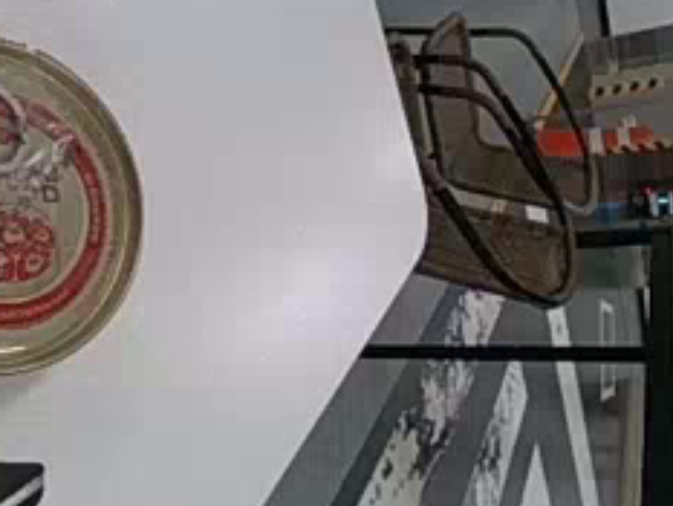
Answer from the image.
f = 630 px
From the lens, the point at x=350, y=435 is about 187.6 cm away.
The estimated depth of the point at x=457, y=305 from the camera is 276.7 cm.
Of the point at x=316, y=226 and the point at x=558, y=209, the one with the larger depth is the point at x=558, y=209.
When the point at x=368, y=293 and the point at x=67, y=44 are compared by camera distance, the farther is the point at x=368, y=293.
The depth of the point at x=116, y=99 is 20.9 cm.
